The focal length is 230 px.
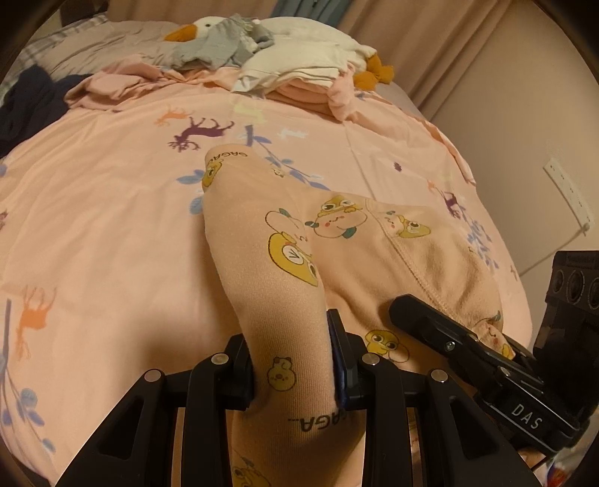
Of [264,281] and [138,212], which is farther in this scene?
[138,212]

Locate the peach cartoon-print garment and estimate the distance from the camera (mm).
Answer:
(261, 262), 91 mm

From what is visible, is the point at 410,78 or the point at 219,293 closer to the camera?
the point at 219,293

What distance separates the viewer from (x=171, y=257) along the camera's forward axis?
18.1cm

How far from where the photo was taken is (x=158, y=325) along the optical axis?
14.8cm

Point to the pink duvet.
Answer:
(93, 232)

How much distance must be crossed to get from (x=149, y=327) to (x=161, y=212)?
4.59 inches

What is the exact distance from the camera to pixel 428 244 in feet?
0.461

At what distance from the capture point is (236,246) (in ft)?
0.322

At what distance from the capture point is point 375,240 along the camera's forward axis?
0.147 m

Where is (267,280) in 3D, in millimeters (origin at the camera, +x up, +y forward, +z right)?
(-9, 88, -12)

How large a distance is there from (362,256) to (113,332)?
0.191 metres

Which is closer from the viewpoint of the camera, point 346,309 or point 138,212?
point 346,309

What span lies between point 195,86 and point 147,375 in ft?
1.829

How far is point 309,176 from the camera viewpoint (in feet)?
1.050

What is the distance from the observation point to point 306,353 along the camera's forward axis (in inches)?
3.07

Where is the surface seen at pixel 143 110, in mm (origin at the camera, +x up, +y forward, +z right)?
(257, 274, -270)

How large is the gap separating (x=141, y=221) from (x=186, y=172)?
91 mm

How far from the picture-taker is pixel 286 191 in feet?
0.478
